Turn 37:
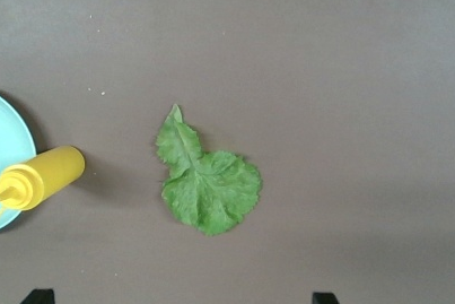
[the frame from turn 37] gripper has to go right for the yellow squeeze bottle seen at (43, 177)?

no

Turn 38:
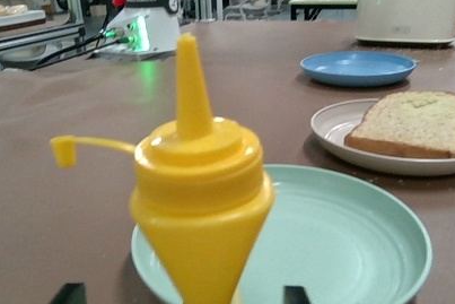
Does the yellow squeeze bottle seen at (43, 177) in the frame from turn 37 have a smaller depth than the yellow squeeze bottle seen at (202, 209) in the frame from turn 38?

no

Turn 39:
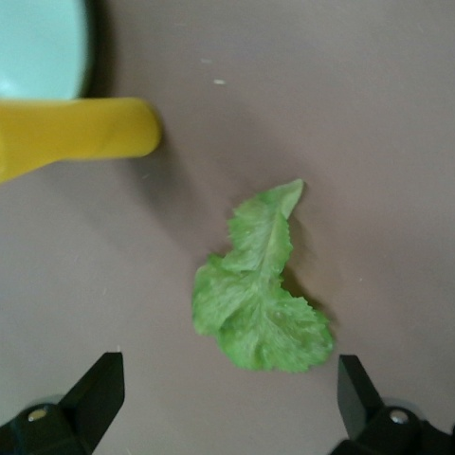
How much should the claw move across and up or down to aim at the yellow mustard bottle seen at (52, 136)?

10.8 cm left, 10.7 cm up

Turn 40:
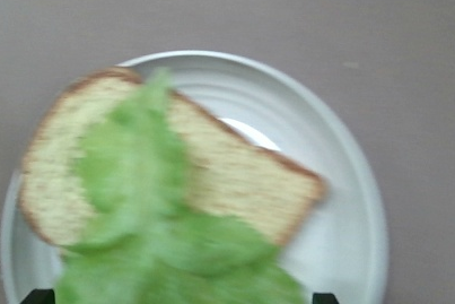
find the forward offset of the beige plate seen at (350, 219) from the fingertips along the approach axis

6.1 cm

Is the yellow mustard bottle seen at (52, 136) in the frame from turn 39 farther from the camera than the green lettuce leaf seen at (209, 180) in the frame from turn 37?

no

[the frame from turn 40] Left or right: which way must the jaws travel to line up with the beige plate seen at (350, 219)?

right

